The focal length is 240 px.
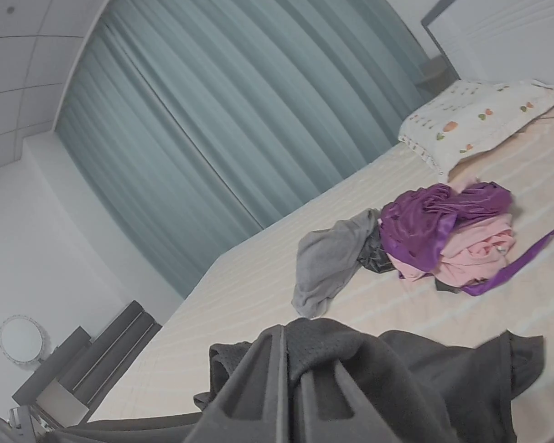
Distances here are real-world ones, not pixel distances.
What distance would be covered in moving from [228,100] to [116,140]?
1.32 meters

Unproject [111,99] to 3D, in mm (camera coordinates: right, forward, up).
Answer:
(-1587, 1803, 1140)

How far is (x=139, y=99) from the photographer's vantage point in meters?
1.73

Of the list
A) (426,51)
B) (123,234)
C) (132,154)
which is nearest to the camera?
(426,51)

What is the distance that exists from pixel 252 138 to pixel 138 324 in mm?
2286

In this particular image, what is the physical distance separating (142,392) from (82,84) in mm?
2823

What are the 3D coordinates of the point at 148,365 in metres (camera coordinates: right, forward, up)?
(-0.565, 0.878, -0.639)

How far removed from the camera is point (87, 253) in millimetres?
2285

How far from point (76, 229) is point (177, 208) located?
1307mm

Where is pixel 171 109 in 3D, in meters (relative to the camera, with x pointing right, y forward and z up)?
(-0.866, 1.701, 0.900)

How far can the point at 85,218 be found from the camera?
2289 mm

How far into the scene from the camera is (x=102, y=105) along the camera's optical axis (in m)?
1.87

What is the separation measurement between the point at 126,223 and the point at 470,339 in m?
3.07

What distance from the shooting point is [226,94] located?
153.8 centimetres

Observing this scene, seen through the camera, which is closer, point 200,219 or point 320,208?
point 320,208

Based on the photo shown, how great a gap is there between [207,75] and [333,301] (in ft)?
5.61

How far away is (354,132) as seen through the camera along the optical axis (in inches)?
56.78

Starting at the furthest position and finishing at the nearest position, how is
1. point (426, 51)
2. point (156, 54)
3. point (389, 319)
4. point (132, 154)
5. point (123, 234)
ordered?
point (123, 234) > point (132, 154) > point (156, 54) > point (426, 51) > point (389, 319)

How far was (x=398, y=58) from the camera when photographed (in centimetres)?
115.3

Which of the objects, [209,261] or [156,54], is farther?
[209,261]

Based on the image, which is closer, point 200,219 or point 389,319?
point 389,319

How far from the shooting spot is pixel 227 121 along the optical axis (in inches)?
64.38

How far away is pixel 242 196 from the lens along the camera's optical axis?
189.7 cm
